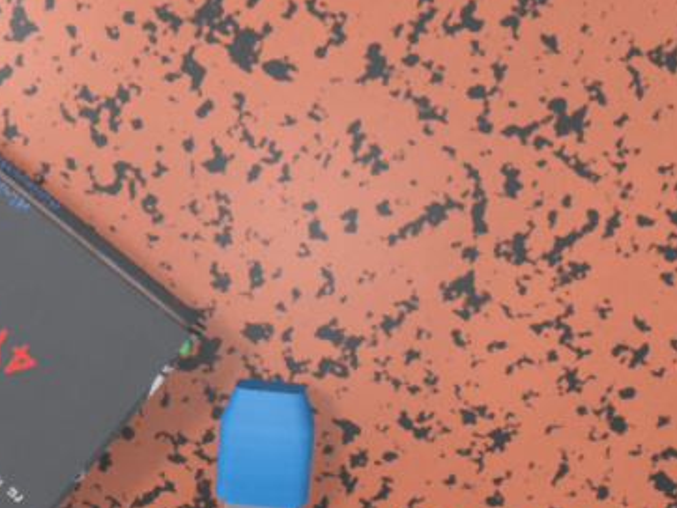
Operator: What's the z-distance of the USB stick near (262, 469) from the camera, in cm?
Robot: 9.0cm
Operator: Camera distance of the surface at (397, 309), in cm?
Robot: 9.8cm
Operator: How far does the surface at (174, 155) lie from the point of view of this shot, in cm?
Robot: 9.5cm
